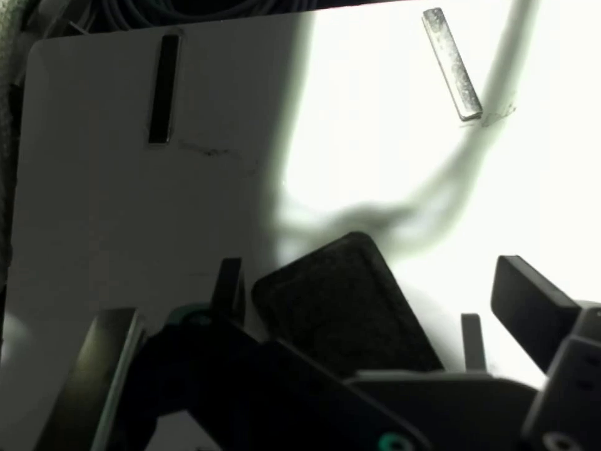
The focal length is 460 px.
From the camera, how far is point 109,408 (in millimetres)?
82

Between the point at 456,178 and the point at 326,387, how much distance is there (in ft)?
0.485

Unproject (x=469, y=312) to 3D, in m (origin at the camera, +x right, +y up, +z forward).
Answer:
(0.069, -0.036, 0.191)

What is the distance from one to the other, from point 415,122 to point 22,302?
0.650 feet

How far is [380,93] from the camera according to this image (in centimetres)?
21.8

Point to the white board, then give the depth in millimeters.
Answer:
[107, 212], 213 millimeters

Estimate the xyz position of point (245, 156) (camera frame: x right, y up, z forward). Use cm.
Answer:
(-2.6, 3.2, 21.5)

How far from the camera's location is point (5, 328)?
20.4cm

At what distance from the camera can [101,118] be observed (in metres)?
0.225

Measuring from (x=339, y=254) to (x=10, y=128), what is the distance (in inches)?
7.33

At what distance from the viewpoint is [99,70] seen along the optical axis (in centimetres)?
23.1

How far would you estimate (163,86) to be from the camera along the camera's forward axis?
0.739ft

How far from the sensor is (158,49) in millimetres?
230

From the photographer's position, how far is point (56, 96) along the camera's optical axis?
9.03 inches

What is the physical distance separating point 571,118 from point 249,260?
15.8cm
